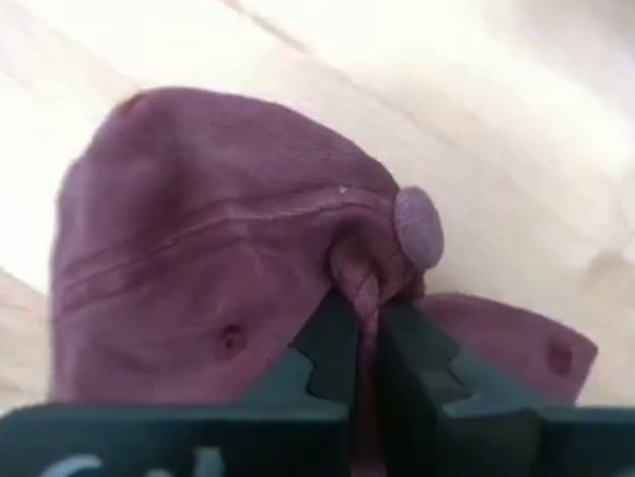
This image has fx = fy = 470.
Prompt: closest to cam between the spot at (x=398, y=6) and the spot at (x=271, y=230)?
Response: spot at (x=271, y=230)

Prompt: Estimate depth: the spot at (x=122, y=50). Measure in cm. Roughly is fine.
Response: 19

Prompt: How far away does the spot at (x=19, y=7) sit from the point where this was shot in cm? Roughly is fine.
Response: 19

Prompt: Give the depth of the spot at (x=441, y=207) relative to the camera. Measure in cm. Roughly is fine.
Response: 19

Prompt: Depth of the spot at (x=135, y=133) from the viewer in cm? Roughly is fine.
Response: 11

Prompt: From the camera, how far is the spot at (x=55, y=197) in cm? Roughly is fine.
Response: 19

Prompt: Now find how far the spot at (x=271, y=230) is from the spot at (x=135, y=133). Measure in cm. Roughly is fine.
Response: 4

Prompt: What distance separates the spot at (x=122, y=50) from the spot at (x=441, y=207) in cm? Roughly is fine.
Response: 15

